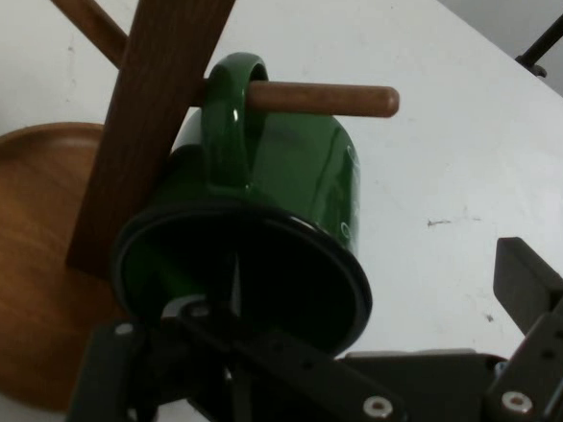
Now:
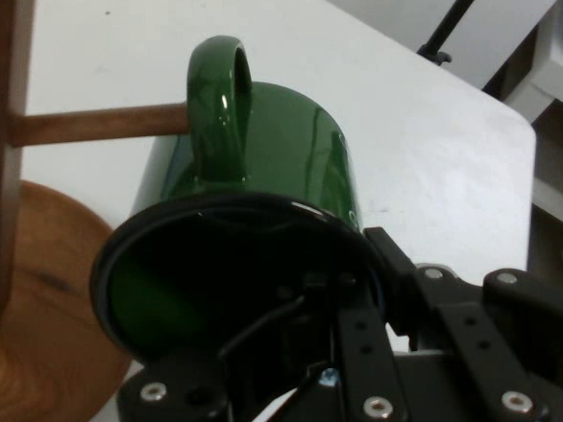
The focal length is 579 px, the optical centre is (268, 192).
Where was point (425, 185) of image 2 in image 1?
[518, 199]
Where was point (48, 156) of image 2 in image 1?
hidden
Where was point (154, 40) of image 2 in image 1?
[264, 19]
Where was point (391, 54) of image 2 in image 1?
[492, 61]
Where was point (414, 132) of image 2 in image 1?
[511, 144]
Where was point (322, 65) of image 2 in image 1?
[423, 64]
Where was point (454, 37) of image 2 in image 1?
[544, 52]
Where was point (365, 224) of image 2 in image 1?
[456, 231]
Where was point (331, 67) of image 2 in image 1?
[433, 67]
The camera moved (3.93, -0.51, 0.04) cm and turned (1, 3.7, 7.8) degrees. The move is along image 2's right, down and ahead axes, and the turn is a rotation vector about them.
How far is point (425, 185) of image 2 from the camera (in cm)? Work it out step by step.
Same point in image 1: (518, 199)
Lens distortion: small
Corrected for the turn = (518, 199) rotated by (-1, -3.7, -7.8) degrees = (474, 178)
Parallax in x = 474 - 425 = 49 px
Pixels from centre = 474 - 268 = 206 px
Depth = (focal length * move right - pixels from centre * move ahead) / parallax = (579 * 3.93 - 206 * 0.04) / 49 = (2275.47 - 8.24) / 49 = 2267.23 / 49 = 46.3 cm
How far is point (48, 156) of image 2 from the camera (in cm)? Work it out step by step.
Same point in image 1: hidden, so can't triangulate
Depth ≈ 34.8 cm
